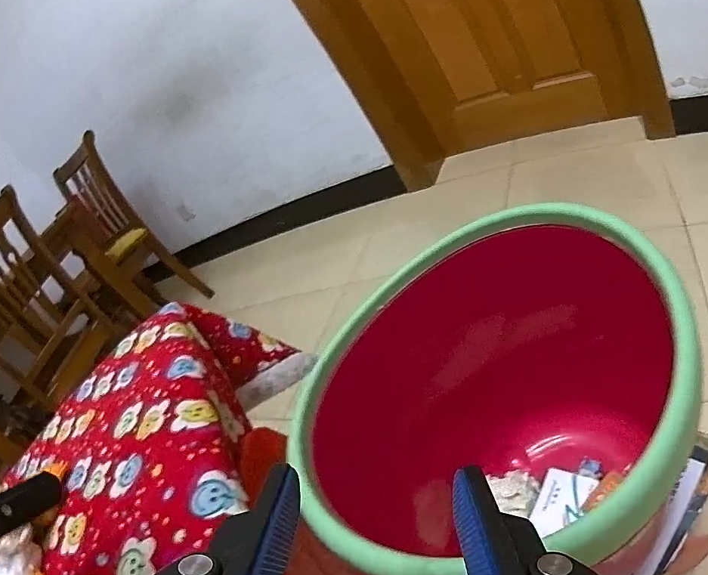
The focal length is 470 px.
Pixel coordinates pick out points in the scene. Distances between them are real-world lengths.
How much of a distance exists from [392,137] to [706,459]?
1466 mm

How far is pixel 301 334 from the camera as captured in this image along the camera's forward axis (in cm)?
141.0

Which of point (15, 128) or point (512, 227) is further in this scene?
point (15, 128)

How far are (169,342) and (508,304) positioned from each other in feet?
1.007

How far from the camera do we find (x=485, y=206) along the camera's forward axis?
1402 millimetres

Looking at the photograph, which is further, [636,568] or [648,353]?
[636,568]

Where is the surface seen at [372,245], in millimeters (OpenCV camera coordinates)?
(61, -144, 1590)

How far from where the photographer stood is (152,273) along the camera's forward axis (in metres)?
2.577

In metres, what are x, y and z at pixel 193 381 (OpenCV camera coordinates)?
(-0.127, 0.071, 0.346)

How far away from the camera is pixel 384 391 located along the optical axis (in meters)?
0.350

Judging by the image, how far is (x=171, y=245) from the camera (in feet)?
7.999

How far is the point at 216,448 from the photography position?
0.889 feet

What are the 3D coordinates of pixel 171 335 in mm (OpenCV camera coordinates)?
(-180, 43, 435)

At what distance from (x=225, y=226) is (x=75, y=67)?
1.135 meters

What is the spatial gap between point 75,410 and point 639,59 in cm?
153.9

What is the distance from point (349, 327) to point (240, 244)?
1995 millimetres

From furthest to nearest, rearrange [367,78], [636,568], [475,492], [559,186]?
[367,78] → [559,186] → [636,568] → [475,492]

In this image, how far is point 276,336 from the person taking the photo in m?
1.474

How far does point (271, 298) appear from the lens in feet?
5.565

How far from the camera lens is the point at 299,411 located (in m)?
0.292

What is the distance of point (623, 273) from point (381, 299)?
6.87 inches

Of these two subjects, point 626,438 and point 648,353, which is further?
point 626,438

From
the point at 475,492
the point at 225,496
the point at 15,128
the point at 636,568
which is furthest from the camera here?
the point at 15,128
